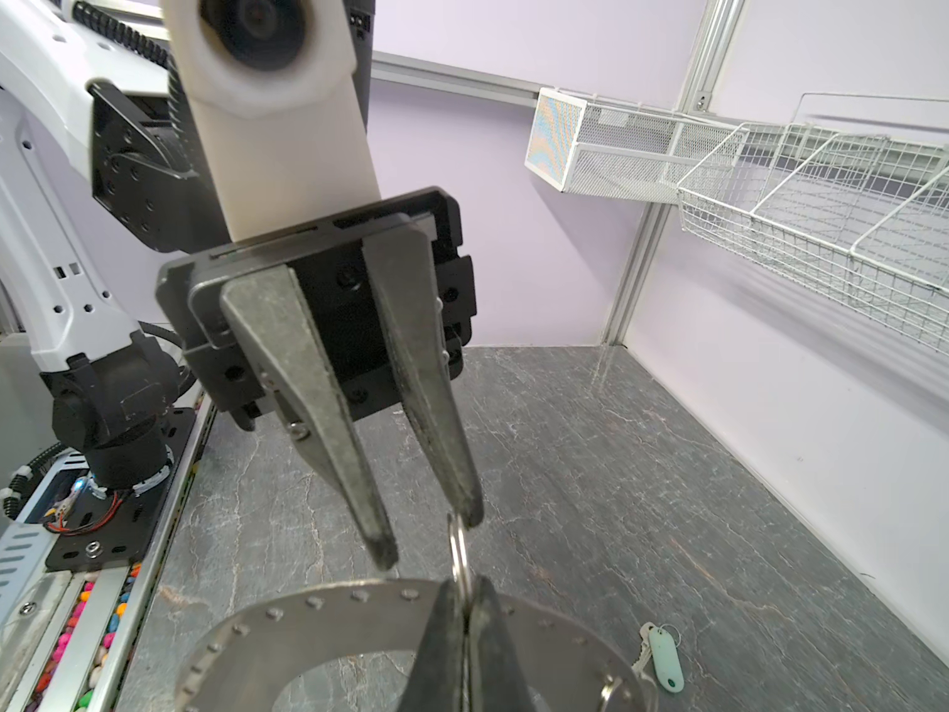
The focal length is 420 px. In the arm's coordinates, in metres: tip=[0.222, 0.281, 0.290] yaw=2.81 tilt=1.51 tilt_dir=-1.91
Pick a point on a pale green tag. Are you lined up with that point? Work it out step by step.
Pale green tag: at (666, 660)
Spot straight below the gripper: (462, 608)
Gap right in the image ≈ 0.217 m
Gap up in the image ≈ 0.143 m (measured in the arm's xy plane; from this camera angle, the point appears below the landing spot)
Image right, in the arm's axes = (cos(yaw), sin(yaw)) = (cos(2.81), sin(2.81)) = (-0.946, 0.326)
Image up, in the arm's axes = (-sin(yaw), cos(yaw)) = (-0.326, -0.946)
Move = gap right × image right + gap up × image up = 0.217 × (-0.946, 0.326) + 0.143 × (-0.326, -0.946) = (-0.252, -0.065) m
New position = tip + move = (0.222, 0.281) + (-0.252, -0.065) = (-0.030, 0.216) m
Length of the move = √((-0.252)² + (-0.065)²) = 0.260 m
Lined up (within 0.02 m)? 0.260 ≥ 0.02, so no
